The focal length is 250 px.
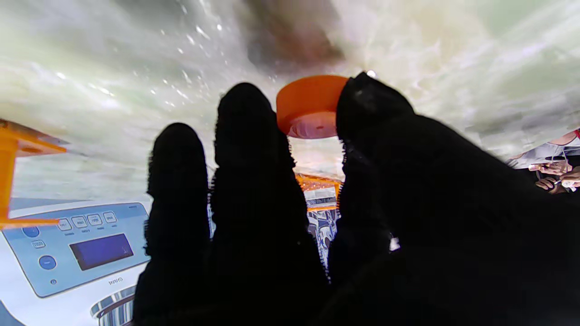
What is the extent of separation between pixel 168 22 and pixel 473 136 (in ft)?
0.93

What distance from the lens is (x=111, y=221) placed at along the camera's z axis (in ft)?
2.03

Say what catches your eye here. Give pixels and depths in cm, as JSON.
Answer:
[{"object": "round orange screw cap", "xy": [311, 106], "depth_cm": 9.2}]

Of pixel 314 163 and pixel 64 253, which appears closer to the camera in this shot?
pixel 314 163

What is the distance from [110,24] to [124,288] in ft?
2.39

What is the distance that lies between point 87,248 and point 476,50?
737mm

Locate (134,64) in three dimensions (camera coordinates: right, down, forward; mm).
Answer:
(-59, -38, 95)

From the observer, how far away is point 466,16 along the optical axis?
0.09 metres

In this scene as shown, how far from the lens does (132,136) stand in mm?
168

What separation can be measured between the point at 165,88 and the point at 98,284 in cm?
65.5

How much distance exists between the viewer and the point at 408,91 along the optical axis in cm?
13.8

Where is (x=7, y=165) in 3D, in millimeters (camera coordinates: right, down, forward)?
(-152, 1, 131)

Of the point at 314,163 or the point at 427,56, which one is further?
the point at 314,163

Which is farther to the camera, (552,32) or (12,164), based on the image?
(12,164)

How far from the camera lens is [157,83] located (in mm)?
108

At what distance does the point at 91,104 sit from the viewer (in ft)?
0.40

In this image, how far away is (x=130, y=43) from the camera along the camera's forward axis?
8.3 cm

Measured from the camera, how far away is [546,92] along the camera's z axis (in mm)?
156
